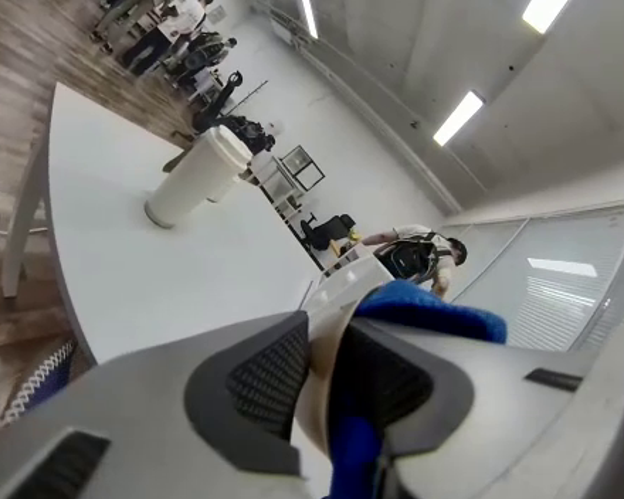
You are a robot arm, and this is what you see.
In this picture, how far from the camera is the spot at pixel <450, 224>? 340.3 centimeters
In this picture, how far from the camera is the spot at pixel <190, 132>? 279.3 centimeters
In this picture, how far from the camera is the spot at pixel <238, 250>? 53.8 centimeters
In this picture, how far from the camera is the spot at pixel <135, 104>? 172.6 centimeters
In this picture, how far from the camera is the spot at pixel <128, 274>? 23.1 centimeters
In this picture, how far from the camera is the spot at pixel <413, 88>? 296.2 centimeters
